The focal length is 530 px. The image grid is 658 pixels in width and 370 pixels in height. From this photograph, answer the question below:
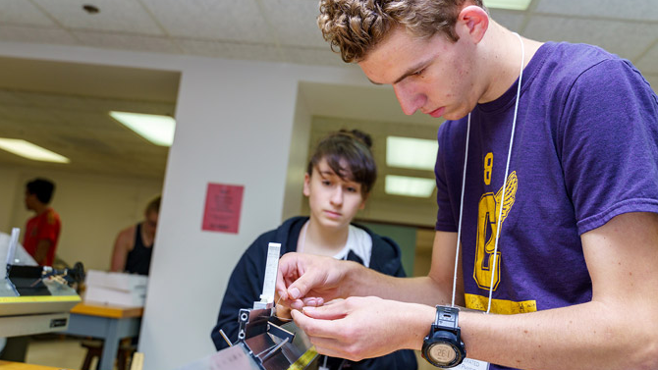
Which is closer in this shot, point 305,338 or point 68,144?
point 305,338

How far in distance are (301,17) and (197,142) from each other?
121 cm

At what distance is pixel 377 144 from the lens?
610 cm

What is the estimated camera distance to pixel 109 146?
25.6 ft

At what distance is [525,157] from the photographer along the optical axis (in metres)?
0.93

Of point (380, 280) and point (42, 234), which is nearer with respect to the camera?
point (380, 280)

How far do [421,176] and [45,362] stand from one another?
5.05m

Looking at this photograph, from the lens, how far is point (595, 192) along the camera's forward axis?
76 centimetres

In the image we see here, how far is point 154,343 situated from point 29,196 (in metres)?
2.03

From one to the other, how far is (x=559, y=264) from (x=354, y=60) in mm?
504

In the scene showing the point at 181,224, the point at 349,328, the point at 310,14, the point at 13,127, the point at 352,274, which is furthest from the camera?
the point at 13,127

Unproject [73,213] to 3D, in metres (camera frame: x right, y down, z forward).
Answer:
(-4.93, 0.55, 10.37)

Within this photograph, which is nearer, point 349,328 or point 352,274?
point 349,328

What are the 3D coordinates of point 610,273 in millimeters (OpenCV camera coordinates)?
(390, 123, 735)

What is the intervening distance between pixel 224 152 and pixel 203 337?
1.25m

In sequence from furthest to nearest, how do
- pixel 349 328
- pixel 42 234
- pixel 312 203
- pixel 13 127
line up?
pixel 13 127 → pixel 42 234 → pixel 312 203 → pixel 349 328

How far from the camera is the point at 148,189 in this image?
34.3 ft

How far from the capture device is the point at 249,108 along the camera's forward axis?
12.4ft

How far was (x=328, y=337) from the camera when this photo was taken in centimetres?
82

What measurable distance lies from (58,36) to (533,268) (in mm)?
3801

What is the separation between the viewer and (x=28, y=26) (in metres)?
3.62

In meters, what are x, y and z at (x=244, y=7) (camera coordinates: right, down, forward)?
(-0.48, -1.01, 3.03)

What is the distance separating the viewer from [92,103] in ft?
18.2
